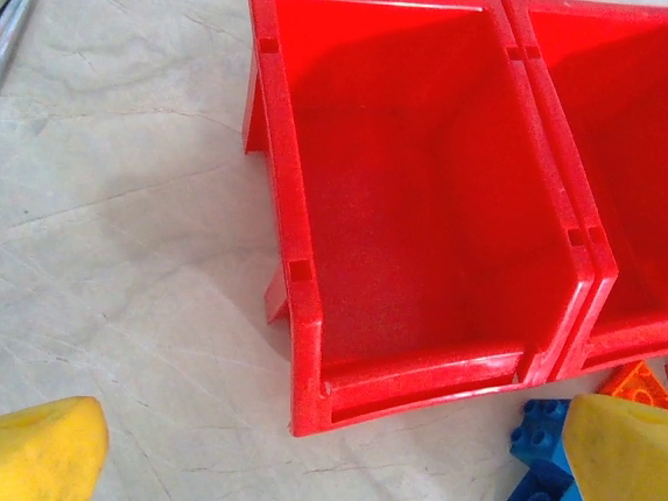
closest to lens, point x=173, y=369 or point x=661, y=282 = Point x=173, y=369
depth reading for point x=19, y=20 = 230 millimeters
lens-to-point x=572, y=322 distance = 188 millimeters
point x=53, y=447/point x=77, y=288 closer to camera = Point x=53, y=447
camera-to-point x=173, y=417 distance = 197 millimeters
